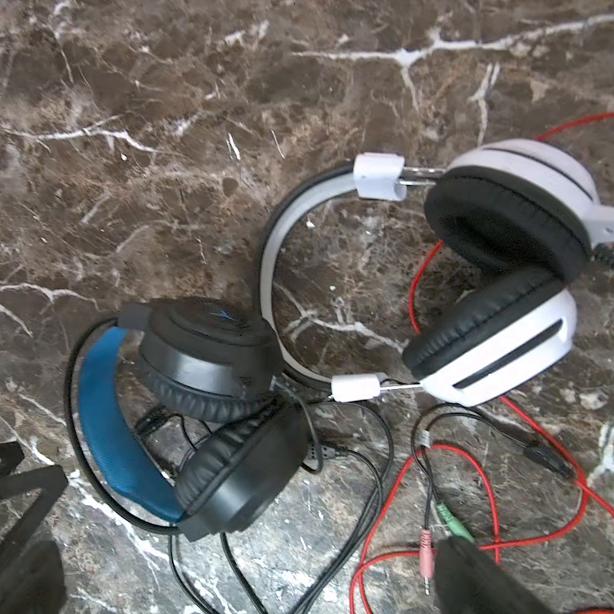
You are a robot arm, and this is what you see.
1. If the white headphones at pixel (513, 208) slid into the black headphones at pixel (208, 351), which way would the black headphones at pixel (208, 351) get knocked from the camera's view, right or left?
left
2. Should a rope on the black headphones at pixel (208, 351) be pulled leftwards to centre it in the frame?
no
3. After a top-bottom mirror of this image, would the white headphones at pixel (513, 208) sit in the right or left half?
right
